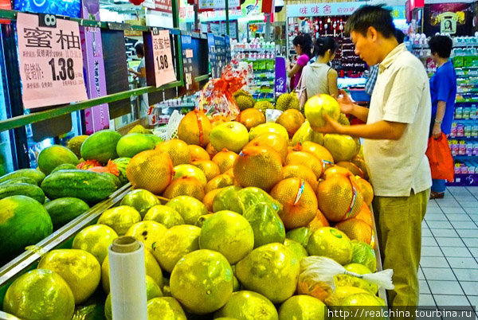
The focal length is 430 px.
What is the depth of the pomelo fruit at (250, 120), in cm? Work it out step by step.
Opposite edges: (240, 122), (262, 112)
Physical size: about 17.6 cm
Apparent size = sqrt((262 - 240)^2 + (122 - 112)^2) = 24 px
Distance = focal length * physical size / apparent size = 430 * 17.6 / 24 = 315.3 cm
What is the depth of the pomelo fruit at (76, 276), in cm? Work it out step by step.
Opposite edges: (48, 252), (92, 294)
Physical size: about 16.7 cm
Apparent size = sqrt((92 - 48)^2 + (294 - 252)^2) = 61 px
Distance = focal length * physical size / apparent size = 430 * 16.7 / 61 = 117.7 cm
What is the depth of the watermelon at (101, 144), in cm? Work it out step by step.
Opposite edges: (81, 146), (116, 146)
Physical size: about 18.7 cm
Apparent size = 116 - 81 = 35 px
Distance = focal length * physical size / apparent size = 430 * 18.7 / 35 = 229.7 cm
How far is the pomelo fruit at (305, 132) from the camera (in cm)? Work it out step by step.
Opposite edges: (291, 138), (323, 137)
Physical size: about 19.8 cm
Apparent size = sqrt((323 - 291)^2 + (138 - 137)^2) = 32 px
Distance = focal length * physical size / apparent size = 430 * 19.8 / 32 = 266.1 cm
